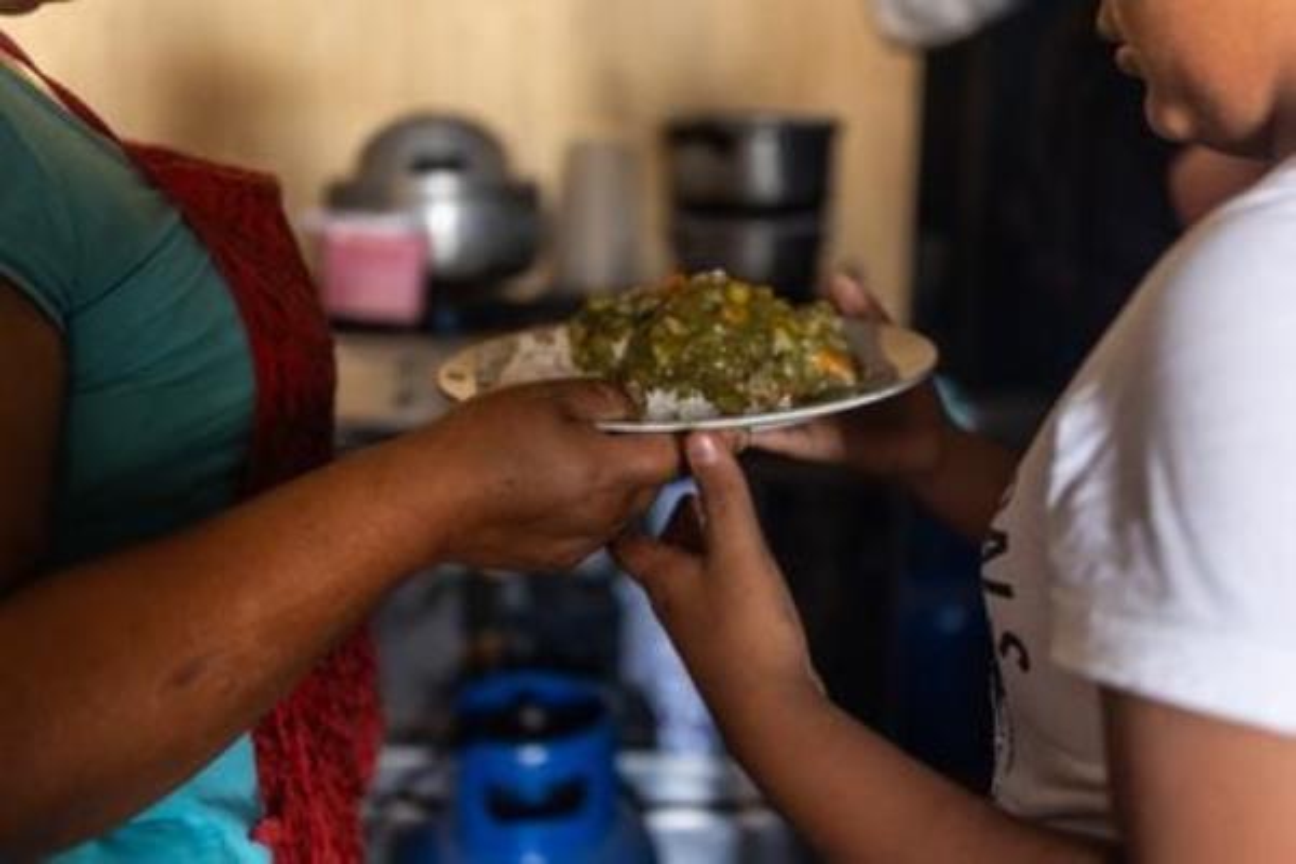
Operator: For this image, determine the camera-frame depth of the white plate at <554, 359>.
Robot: 1.30 m
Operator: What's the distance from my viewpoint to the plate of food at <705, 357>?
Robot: 1.23 m
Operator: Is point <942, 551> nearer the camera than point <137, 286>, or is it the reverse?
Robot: point <137, 286>
